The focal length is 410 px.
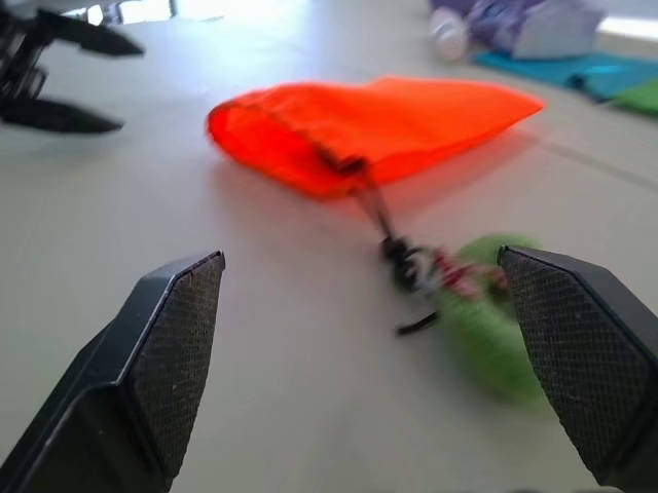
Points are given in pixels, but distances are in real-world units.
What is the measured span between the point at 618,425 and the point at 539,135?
28.9 centimetres

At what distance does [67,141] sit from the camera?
29.4cm

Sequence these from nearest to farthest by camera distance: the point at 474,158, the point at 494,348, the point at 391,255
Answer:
the point at 494,348 < the point at 391,255 < the point at 474,158

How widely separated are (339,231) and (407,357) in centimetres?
8.3

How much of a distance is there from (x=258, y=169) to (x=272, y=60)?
26.7 cm

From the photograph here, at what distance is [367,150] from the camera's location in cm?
22.0

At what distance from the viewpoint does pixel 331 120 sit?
24.5 cm

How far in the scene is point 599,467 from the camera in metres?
0.065

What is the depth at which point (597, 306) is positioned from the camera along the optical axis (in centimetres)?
6.6

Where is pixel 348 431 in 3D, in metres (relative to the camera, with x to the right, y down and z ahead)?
(0.007, 0.057, 0.124)

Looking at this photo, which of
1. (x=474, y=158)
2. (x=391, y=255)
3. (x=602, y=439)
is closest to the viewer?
(x=602, y=439)

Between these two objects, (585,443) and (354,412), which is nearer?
(585,443)

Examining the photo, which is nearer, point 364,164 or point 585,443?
point 585,443

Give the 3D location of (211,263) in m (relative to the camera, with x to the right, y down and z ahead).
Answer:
(-0.025, 0.004, 0.091)

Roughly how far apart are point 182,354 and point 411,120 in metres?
0.221

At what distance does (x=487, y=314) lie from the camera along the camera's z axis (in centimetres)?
13.3

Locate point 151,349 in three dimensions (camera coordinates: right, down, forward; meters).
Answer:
(-0.027, 0.016, 0.063)

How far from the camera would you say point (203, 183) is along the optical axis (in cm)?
25.3

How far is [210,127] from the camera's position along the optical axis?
0.844ft

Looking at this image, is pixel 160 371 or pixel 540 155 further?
pixel 540 155

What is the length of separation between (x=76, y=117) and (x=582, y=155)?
34.7 centimetres

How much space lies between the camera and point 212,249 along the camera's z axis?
0.202m
